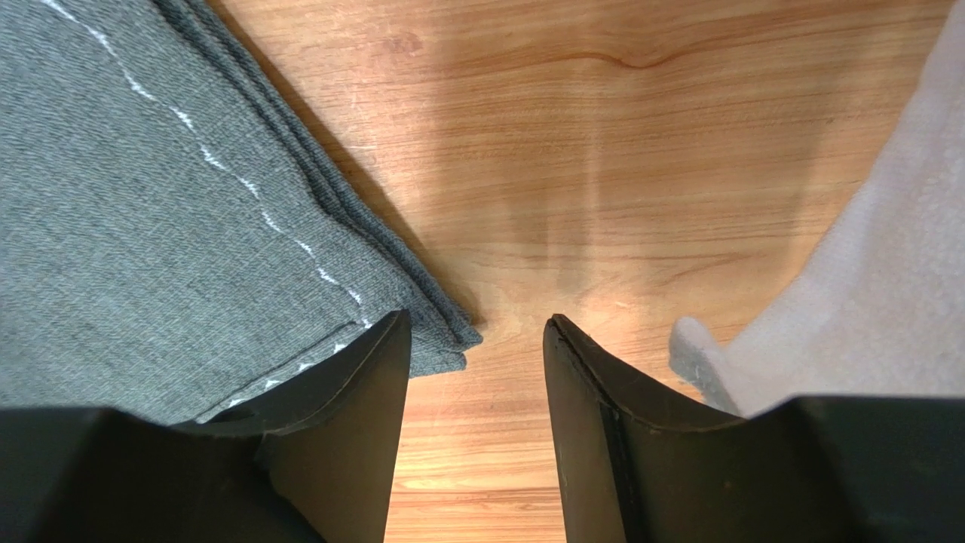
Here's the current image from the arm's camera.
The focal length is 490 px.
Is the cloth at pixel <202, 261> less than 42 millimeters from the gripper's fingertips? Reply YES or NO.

NO

